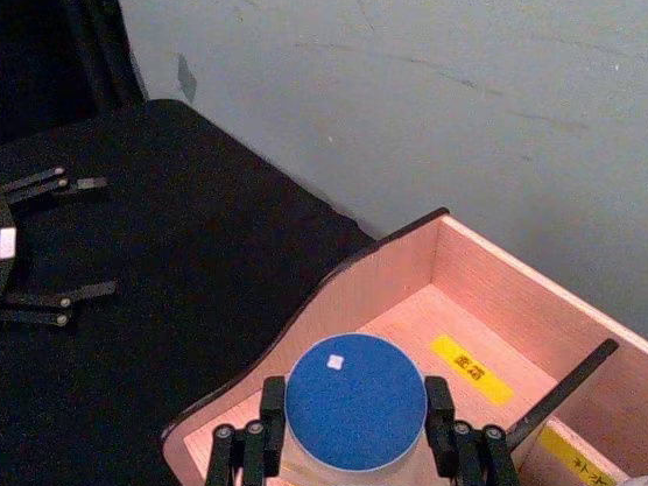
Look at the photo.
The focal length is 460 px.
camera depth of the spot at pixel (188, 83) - 27.1 in
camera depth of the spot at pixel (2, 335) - 15.4 in
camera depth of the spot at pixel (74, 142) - 25.6 in
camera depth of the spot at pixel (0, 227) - 10.7 in
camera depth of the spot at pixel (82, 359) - 14.5 in
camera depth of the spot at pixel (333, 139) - 18.0 in
